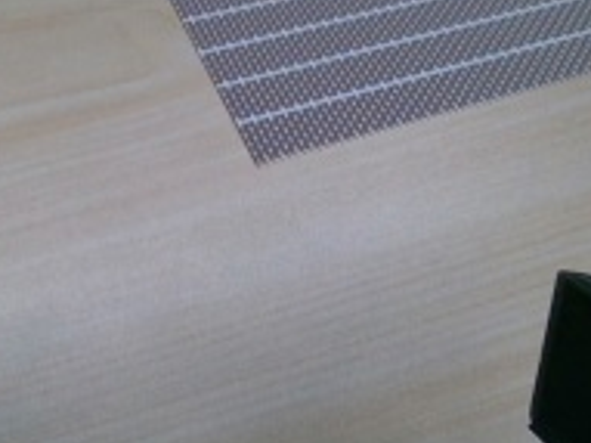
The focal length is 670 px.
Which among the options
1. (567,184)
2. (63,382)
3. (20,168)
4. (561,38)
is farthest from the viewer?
(561,38)

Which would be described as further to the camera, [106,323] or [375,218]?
[375,218]

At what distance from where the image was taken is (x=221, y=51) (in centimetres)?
17.9

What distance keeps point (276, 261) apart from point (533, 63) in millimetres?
93

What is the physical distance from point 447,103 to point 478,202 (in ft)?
0.098

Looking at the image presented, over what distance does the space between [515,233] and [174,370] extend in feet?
0.269

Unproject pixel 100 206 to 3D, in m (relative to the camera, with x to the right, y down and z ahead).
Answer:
(-0.044, -0.004, 0.147)

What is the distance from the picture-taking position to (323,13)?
0.630 feet

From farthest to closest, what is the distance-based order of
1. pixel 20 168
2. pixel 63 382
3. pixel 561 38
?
1. pixel 561 38
2. pixel 20 168
3. pixel 63 382

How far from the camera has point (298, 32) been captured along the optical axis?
187mm

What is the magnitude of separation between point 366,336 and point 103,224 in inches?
2.40

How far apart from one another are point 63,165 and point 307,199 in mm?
57

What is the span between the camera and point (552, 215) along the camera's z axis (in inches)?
6.50

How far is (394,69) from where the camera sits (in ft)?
0.602

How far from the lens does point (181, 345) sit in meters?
0.132

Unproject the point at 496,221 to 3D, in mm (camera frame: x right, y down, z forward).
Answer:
(44, 0, 162)

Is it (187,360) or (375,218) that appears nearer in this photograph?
(187,360)

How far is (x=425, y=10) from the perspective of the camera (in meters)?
0.198

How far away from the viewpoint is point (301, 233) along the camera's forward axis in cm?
15.1

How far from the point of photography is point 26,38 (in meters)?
0.171

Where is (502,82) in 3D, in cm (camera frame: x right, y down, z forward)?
(5.1, -3.5, 18.7)

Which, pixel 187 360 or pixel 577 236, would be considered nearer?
pixel 187 360
